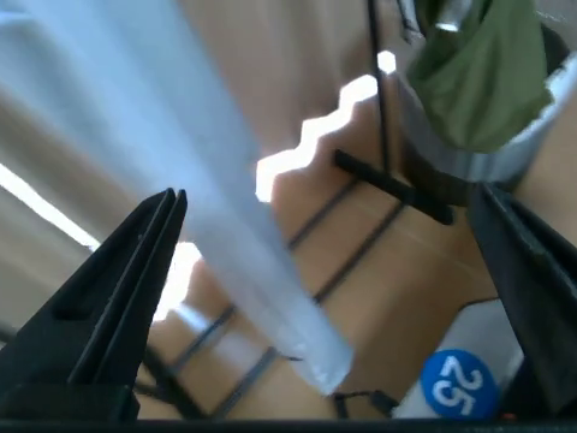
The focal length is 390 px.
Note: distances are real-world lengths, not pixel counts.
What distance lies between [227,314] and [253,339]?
0.094m

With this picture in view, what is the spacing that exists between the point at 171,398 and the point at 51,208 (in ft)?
1.565

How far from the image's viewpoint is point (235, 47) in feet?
2.613

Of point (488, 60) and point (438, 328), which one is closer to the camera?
point (488, 60)

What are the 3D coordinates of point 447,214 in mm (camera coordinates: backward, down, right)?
(-980, -5, 401)

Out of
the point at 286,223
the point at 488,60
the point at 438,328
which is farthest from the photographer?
the point at 286,223

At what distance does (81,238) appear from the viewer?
0.792m

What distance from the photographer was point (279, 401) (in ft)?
2.799

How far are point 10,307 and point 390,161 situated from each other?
93.3 cm

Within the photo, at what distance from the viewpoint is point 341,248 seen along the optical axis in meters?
1.001

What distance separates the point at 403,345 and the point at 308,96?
0.643 meters

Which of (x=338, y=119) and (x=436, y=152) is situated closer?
(x=436, y=152)

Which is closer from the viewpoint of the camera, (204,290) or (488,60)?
(488,60)

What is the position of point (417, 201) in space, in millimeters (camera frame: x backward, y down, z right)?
(-1027, -40, 339)

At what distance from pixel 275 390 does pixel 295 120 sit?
2.142 ft

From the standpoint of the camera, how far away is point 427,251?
95.5 cm

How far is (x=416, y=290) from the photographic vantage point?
910mm

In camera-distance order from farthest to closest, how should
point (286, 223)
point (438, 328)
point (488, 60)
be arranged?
point (286, 223) → point (438, 328) → point (488, 60)

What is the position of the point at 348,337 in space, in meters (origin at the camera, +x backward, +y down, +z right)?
(-0.890, 0.275, 0.135)

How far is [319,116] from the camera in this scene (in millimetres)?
1075

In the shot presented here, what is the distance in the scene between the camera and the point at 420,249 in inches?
37.81

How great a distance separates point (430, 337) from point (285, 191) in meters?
0.544

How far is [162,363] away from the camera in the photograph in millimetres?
932
